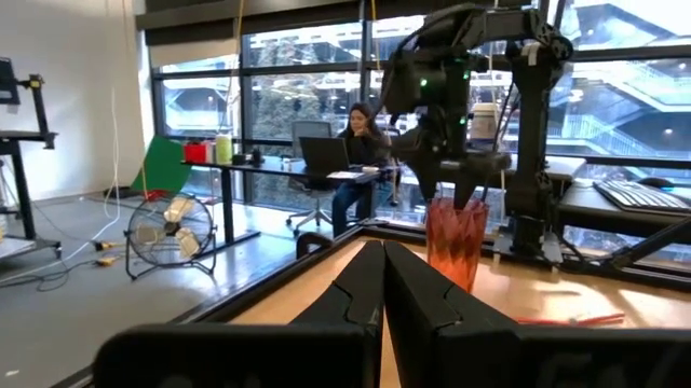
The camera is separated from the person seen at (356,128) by 7.7 feet.
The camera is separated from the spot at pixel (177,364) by 0.1 feet.
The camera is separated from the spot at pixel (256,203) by 12.5 feet.
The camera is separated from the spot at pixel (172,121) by 13.4 feet.
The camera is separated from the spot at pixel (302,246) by 2.4 feet.
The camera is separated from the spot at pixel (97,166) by 12.3 feet.
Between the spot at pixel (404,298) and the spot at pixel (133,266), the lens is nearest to the spot at pixel (404,298).
